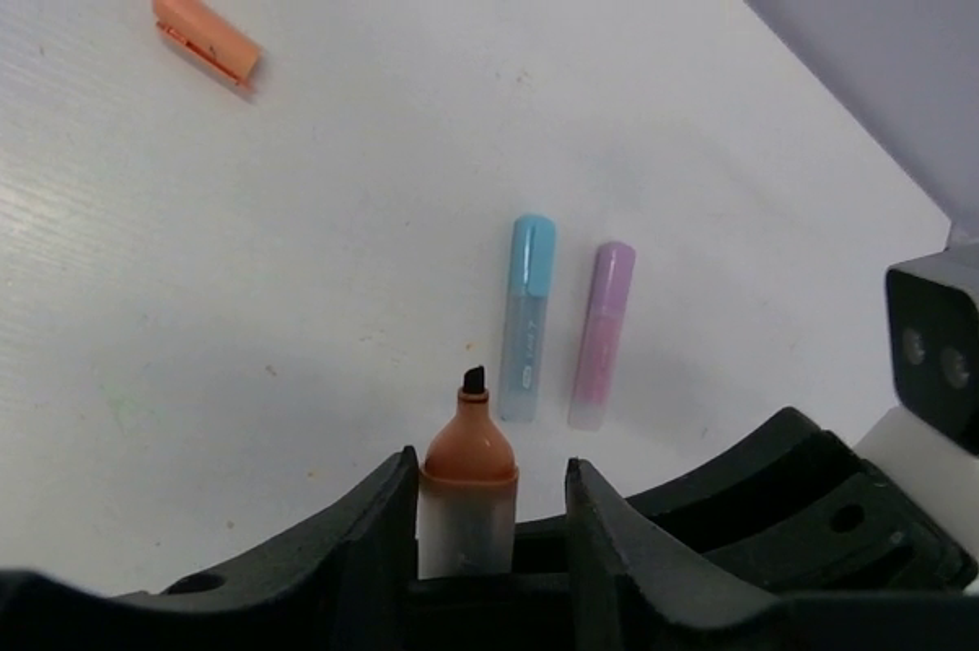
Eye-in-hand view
Question: By how much, and which way, is the orange cap at pixel column 186, row 23 off to the side of the gripper? Report lengths in meters. Tell me briefly.
Answer: Roughly 0.128 m to the left.

Question: Looking down the gripper's axis, how far ahead of the tips is the blue pen at pixel column 533, row 243? Report lengths in meters. Tell me briefly.
Answer: Approx. 0.211 m.

Question: How far in front of the tool tip does the pink pen at pixel column 613, row 267 sit along the gripper's axis, ignoring sideways offset? Report lengths in meters. Tell me briefly.
Answer: 0.227 m in the pointing direction.

Question: Measure the sideways offset of the blue pen at pixel column 533, row 243 from the jaws. Report lengths in meters. Tell me briefly.
Answer: Close to 0.011 m to the right.

Question: How far do the fingertips need to slide left or right to match up with the pink pen at pixel column 613, row 267? Report lengths in meters. Tell me briefly.
Answer: About 0.060 m to the right.

Question: How far does the camera sit from the orange cap at pixel column 186, row 23? Report lengths in meters. Tell me briefly.
Answer: Roughly 0.250 m from the viewpoint.

